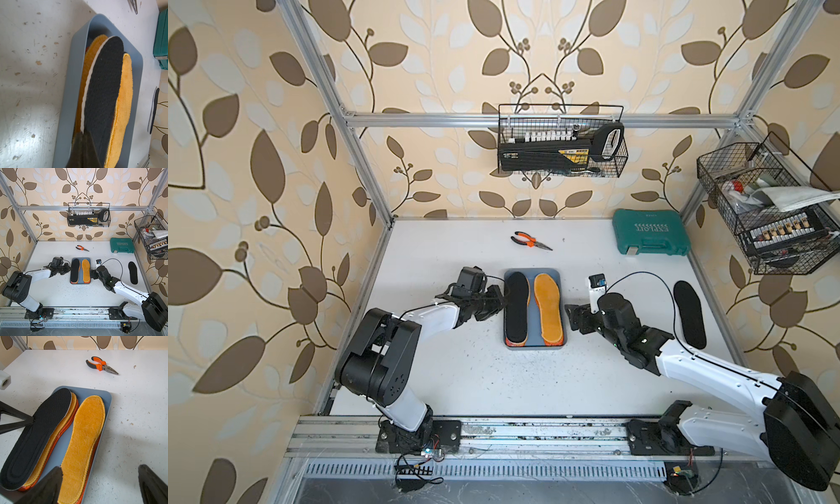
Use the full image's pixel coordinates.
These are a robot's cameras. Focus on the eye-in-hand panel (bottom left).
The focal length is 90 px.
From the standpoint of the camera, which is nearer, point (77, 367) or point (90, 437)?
point (90, 437)

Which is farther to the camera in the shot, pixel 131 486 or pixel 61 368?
pixel 61 368

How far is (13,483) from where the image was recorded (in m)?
0.214

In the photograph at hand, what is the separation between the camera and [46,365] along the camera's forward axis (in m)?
0.491

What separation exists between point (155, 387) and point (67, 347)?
50.0 cm

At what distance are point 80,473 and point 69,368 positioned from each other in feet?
1.305

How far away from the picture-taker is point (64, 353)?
1.678ft

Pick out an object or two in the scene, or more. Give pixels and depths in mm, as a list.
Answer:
- black insole (37,440): 245 mm
- orange-yellow insole (63,423): 255 mm
- blue-grey storage box (93,392): 275 mm

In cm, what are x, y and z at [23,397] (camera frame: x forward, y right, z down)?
(40.8, -23.1, -8.2)

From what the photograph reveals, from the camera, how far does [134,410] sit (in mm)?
244

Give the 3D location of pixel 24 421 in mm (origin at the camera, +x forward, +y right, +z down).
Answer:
(258, -143, 3)

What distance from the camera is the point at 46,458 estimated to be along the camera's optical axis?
23.7cm

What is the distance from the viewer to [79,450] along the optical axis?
0.206 m

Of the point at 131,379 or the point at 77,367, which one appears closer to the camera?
the point at 131,379

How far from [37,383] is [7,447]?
250 millimetres

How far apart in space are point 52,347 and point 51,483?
2.222ft

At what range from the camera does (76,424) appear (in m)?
0.238

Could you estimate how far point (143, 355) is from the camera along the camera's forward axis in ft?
1.120
